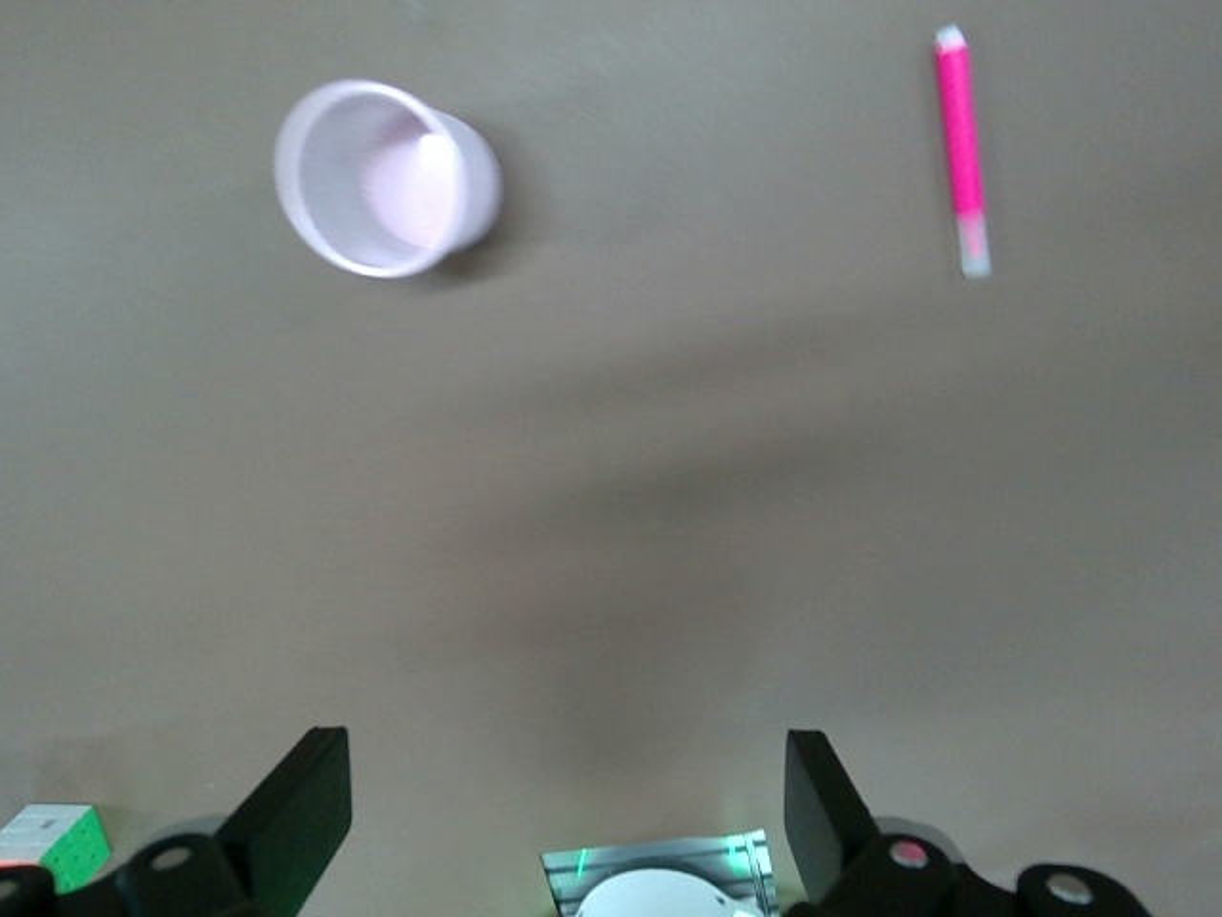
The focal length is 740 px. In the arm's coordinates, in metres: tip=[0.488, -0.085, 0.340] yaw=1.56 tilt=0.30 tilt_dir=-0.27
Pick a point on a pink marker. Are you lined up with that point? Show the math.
Pink marker: pixel (951, 46)
Spot straight below the gripper: (640, 370)
Gap right in the image ~ 0.167 m
Gap up in the image ~ 0.179 m
Image right, in the arm's axes = (cos(yaw), sin(yaw)) = (cos(1.56), sin(1.56)) = (0.011, 1.000)
Image up, in the arm's axes = (-sin(yaw), cos(yaw)) = (-1.000, 0.011)
Move = gap right * image right + gap up * image up = 0.167 * (0.011, 1.000) + 0.179 * (-1.000, 0.011) = (-0.177, 0.169) m
New position = tip + move = (0.488, -0.085) + (-0.177, 0.169) = (0.311, 0.084) m
Length of the move = sqrt((-0.177)**2 + 0.169**2) = 0.245 m
Lined up (within 0.02 m)? 0.245 >= 0.02, so no
